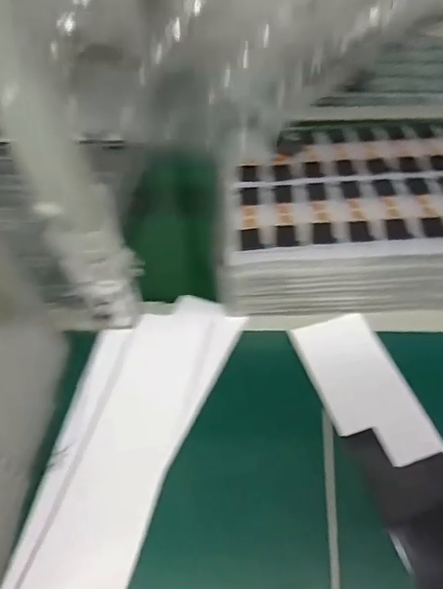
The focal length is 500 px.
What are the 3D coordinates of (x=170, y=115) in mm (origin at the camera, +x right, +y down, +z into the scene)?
(-65, -233, 689)

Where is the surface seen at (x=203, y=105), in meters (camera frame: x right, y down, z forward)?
(-0.021, -0.245, 0.682)

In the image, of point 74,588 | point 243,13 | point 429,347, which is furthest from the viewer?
point 429,347

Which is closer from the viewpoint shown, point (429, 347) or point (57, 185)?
point (57, 185)

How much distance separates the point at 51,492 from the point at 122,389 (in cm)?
11.5

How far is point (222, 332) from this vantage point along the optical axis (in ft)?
1.78

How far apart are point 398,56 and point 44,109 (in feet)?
2.55

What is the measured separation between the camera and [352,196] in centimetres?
56.4

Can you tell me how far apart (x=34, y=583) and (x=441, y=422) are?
1.841 feet

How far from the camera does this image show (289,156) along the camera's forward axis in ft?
2.07

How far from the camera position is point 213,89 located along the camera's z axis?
2.211 feet

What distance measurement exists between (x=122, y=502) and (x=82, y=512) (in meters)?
0.04

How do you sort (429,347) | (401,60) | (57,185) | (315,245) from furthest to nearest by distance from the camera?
1. (401,60)
2. (429,347)
3. (315,245)
4. (57,185)

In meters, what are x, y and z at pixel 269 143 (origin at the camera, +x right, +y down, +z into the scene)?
(0.063, -0.190, 0.651)

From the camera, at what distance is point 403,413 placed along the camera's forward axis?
44.2cm

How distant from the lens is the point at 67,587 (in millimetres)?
384

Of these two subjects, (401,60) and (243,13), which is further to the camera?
(401,60)

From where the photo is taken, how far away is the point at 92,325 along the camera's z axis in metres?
0.54

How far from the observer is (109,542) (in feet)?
1.31

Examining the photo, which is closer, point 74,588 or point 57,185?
point 74,588

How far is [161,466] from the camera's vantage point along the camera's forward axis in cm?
43.8

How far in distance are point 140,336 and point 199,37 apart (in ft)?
1.23

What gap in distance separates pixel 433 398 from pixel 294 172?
0.39 meters
